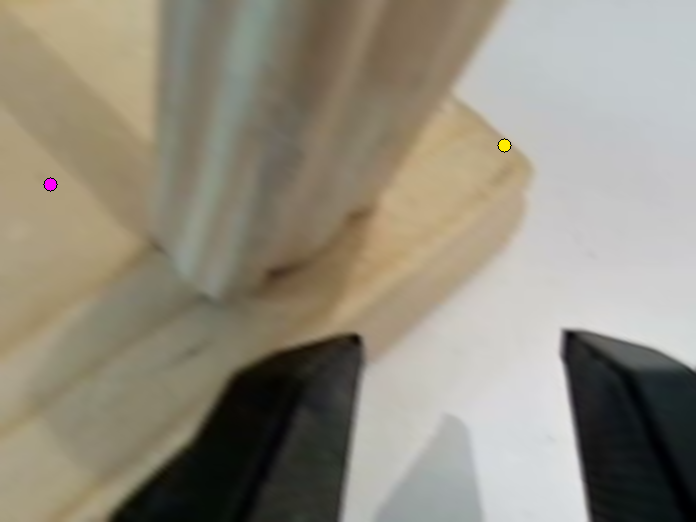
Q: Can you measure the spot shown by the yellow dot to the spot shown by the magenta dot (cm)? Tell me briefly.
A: Best guess: 10 cm.
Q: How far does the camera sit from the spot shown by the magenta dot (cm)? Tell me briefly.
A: 13 cm from the camera.
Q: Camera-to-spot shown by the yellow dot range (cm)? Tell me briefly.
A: Depth: 14 cm.
